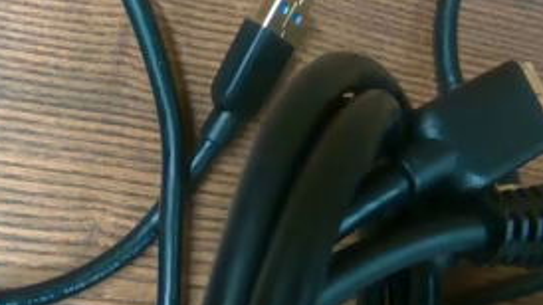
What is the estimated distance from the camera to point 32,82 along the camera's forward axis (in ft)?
0.48

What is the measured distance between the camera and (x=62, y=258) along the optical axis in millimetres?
147

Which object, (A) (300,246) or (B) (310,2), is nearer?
(A) (300,246)

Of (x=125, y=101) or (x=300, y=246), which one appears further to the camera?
(x=125, y=101)

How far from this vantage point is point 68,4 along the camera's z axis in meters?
0.15

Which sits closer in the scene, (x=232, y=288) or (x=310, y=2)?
(x=232, y=288)

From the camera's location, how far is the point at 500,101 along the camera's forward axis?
0.10 m

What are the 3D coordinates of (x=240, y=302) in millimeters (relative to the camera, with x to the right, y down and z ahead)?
(-3, 15, 64)

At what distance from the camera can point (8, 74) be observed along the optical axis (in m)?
0.14

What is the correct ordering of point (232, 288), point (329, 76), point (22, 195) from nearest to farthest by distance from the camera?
point (232, 288), point (329, 76), point (22, 195)

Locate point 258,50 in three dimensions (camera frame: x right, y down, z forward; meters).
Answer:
(-0.004, -0.023, 0.154)

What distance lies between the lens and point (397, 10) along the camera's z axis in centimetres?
17.9

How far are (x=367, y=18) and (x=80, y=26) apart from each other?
7.4cm

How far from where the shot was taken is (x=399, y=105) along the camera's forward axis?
9.4cm

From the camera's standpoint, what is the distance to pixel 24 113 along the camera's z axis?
0.15m

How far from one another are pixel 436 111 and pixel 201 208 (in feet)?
0.25

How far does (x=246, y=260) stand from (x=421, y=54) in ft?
0.41

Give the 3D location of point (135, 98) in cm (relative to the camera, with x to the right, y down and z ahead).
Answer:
(-3.3, -1.3, 15.5)

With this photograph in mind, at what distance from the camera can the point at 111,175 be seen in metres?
0.15

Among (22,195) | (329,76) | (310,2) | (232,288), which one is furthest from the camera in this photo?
(310,2)

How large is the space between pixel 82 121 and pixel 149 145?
0.056ft
